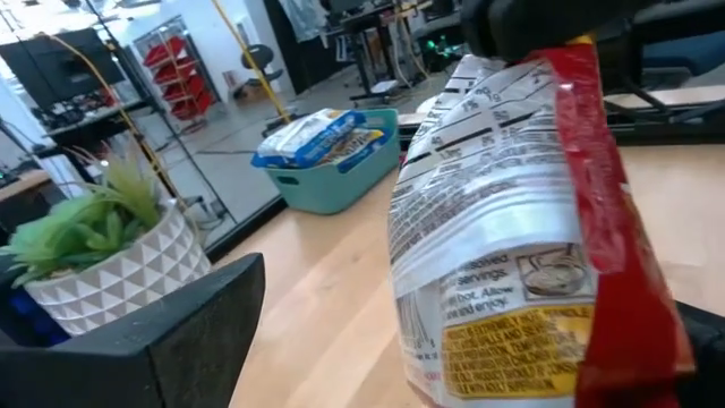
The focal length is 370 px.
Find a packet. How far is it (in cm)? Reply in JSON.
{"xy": [298, 145], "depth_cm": 46.9}
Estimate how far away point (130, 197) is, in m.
0.324
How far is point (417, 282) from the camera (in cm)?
7.9
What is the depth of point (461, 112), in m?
0.081
